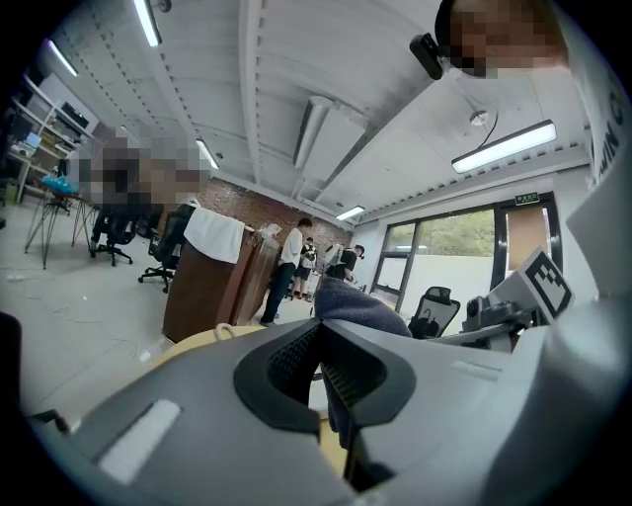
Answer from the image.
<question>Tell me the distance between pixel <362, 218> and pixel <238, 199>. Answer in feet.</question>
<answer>12.2</answer>
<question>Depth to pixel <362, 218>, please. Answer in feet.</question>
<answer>14.2</answer>
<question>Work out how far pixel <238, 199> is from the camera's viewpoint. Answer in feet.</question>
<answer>12.7</answer>
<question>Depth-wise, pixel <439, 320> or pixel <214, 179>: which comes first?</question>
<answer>pixel <439, 320></answer>
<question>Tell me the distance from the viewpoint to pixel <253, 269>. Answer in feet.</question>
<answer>3.5</answer>
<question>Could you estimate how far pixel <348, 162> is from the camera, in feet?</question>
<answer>7.3</answer>
